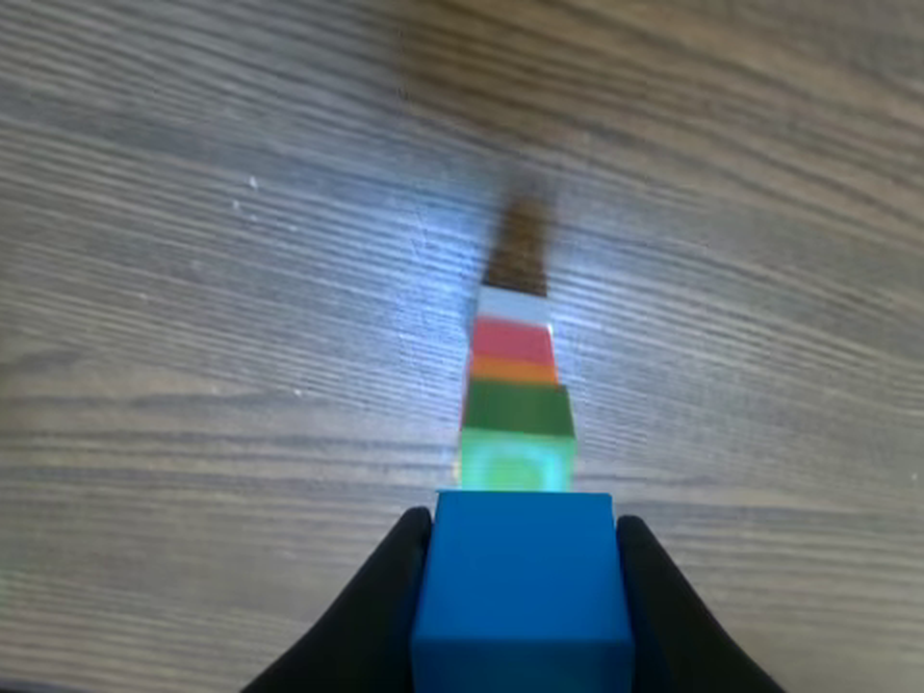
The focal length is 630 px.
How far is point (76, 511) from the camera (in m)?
0.27
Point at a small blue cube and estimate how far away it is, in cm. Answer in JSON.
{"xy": [520, 626], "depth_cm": 7.0}
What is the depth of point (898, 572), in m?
0.29
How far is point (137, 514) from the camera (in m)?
0.27
